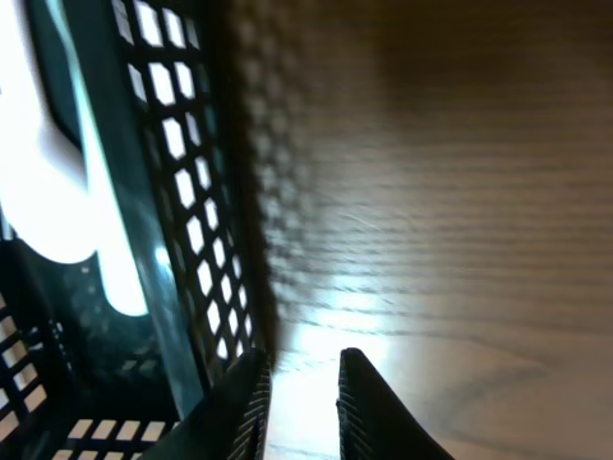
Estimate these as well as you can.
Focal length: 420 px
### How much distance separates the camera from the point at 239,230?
158 mm

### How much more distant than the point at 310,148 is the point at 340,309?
24 mm

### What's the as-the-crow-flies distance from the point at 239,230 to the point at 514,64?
108 mm

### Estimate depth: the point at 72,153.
151 mm

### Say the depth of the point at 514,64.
130 mm

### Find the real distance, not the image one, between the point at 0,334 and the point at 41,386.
34 mm

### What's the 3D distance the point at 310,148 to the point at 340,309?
68 mm

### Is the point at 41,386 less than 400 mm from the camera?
yep

